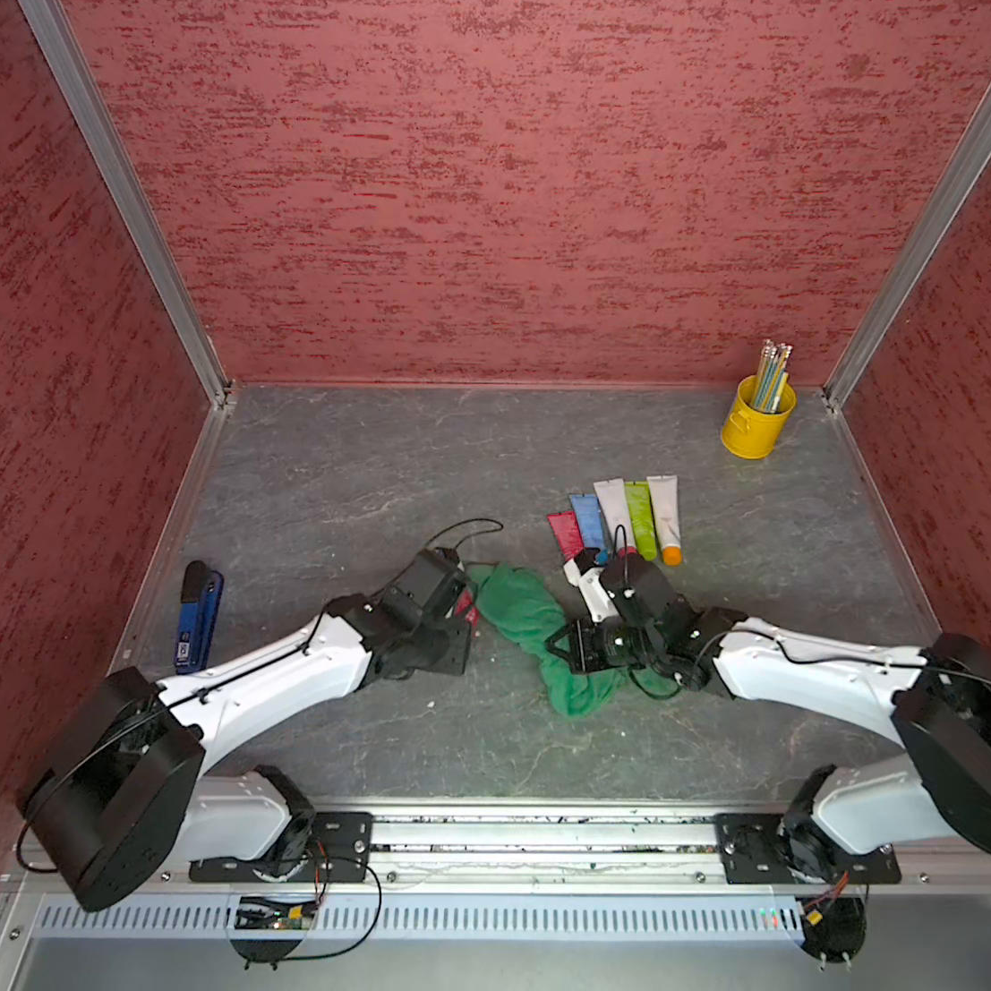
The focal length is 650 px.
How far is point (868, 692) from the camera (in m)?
0.489
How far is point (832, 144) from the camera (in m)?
0.908
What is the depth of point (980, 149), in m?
0.897
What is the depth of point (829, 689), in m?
0.522
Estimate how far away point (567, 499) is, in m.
1.068
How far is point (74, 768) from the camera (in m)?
0.436
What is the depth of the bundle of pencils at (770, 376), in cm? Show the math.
Edge pixels: (763, 410), (778, 343)
True span ~ 11.2 cm
Span in pixels = sqrt((778 - 763)**2 + (410 - 343)**2) = 69 px
Depth = focal length * true span / span in pixels = 650 * 11.2 / 69 = 105.5 cm
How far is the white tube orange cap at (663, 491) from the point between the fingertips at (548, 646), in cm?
35.6
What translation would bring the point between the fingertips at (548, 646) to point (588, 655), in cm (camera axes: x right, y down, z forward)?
4.1, -1.8, -9.4
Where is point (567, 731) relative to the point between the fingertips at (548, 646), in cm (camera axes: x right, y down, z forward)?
2.3, 10.3, -2.3
